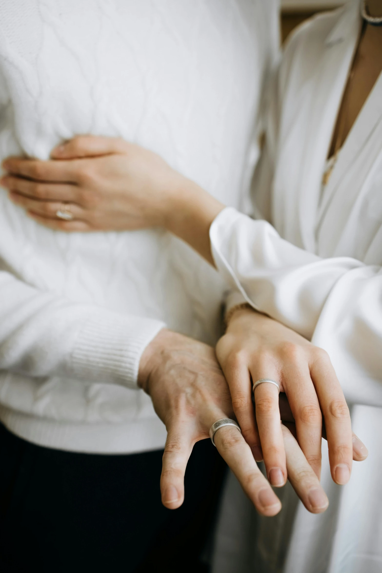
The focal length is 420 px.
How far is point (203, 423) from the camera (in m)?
0.21
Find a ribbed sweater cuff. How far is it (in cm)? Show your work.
Location: (112, 348)
Endpoints: (71, 372), (160, 321)
Apparent size = √((160 - 71)² + (372 - 321)²) = 103 px
Real size ≈ 6.5 cm
Depth = focal length · real size / apparent size = 420 · 6.5 / 103 = 26.5 cm
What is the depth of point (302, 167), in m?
0.33
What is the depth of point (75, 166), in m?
0.28
